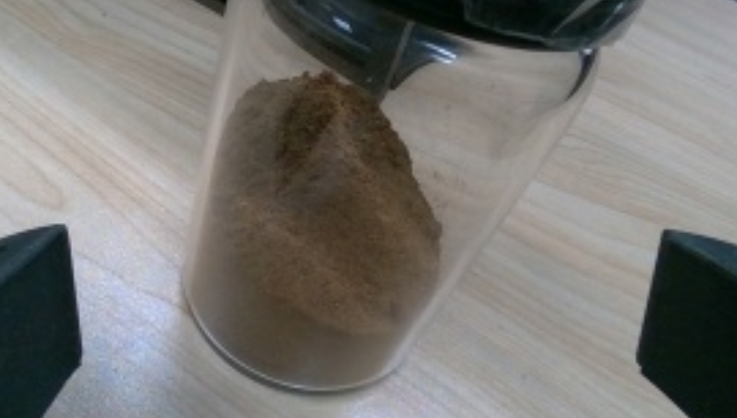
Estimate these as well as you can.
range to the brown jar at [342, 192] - 53 millimetres
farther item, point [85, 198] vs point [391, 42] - point [85, 198]
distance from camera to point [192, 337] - 73 millimetres
